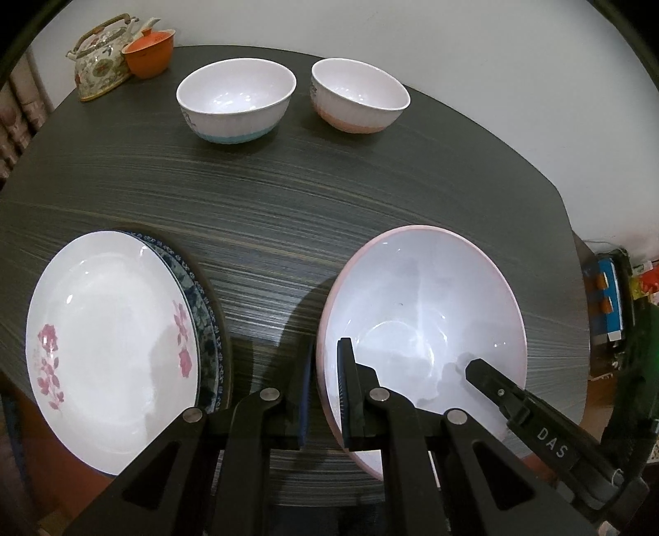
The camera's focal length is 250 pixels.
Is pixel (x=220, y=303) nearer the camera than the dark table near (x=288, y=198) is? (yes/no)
Yes
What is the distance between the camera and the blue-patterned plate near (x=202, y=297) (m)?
0.144m
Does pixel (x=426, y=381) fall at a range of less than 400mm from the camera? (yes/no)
Yes
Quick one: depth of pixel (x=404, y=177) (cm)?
25.0cm
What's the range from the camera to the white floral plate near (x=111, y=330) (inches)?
5.2in
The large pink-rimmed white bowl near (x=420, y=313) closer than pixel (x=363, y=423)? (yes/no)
No
